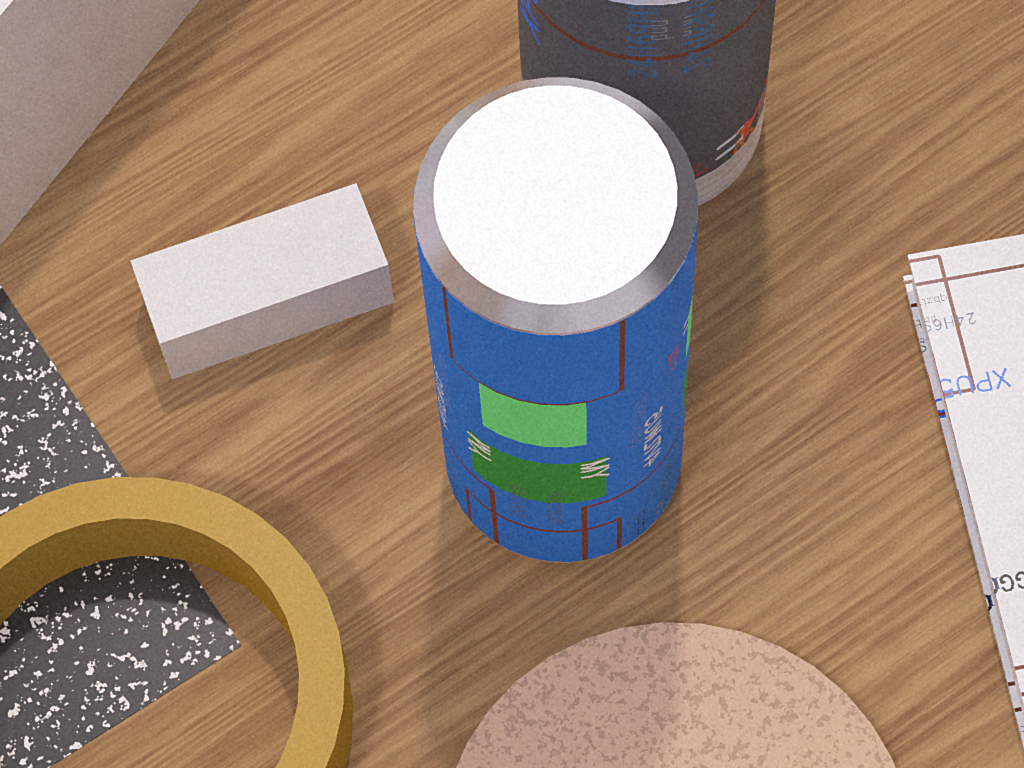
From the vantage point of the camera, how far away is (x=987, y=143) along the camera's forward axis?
0.71 meters

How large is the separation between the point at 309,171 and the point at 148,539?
0.333ft

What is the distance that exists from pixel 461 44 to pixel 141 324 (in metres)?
0.10

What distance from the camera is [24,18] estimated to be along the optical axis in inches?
25.93

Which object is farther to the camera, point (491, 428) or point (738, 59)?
point (738, 59)

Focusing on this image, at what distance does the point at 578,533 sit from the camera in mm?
655

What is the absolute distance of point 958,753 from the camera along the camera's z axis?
657 millimetres

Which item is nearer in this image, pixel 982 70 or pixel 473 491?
pixel 473 491

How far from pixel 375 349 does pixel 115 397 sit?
6.0 cm

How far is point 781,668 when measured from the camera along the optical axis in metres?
0.66

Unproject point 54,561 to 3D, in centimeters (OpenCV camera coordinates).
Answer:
(-10.0, 3.9, 66.9)

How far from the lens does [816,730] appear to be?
2.152 feet

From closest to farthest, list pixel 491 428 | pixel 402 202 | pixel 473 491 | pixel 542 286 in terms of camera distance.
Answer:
1. pixel 542 286
2. pixel 491 428
3. pixel 473 491
4. pixel 402 202

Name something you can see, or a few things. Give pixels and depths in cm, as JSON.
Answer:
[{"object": "block", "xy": [264, 281], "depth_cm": 68.2}]

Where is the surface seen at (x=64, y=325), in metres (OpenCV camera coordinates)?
(-0.103, -0.013, 0.702)

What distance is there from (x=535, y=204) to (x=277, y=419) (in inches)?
5.82

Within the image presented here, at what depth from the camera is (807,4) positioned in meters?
0.73

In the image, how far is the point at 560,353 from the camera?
1.852 feet
